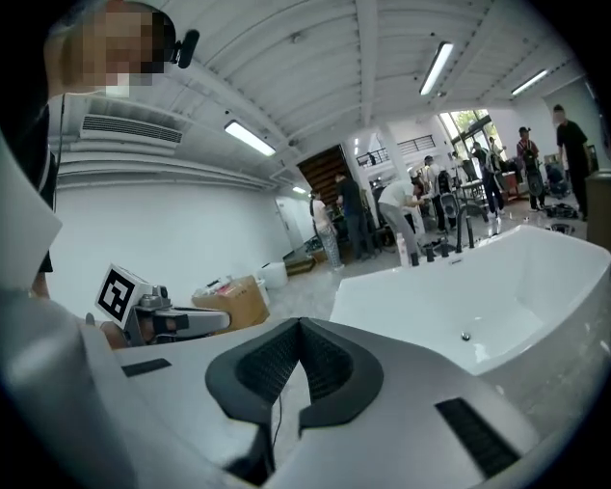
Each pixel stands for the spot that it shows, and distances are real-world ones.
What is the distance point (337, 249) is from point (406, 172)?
2420mm

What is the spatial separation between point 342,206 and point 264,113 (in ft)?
6.830

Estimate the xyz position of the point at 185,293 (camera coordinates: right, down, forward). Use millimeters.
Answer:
(-1753, 717, 1713)

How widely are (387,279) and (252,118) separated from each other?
2742 millimetres

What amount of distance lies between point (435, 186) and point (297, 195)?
3974 mm

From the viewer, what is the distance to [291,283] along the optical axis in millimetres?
3148

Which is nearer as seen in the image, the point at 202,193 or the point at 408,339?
the point at 408,339

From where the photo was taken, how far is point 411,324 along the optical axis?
438 mm

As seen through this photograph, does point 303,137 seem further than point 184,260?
Yes

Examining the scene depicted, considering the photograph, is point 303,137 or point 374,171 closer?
point 303,137

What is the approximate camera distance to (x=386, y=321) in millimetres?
509

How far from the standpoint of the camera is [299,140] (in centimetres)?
281.9

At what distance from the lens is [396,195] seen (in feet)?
6.230

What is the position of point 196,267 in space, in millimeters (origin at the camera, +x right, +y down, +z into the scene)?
(-1733, 364, 1979)

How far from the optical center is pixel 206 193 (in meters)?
2.453

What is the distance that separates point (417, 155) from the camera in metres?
3.001

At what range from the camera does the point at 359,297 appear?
75.8cm

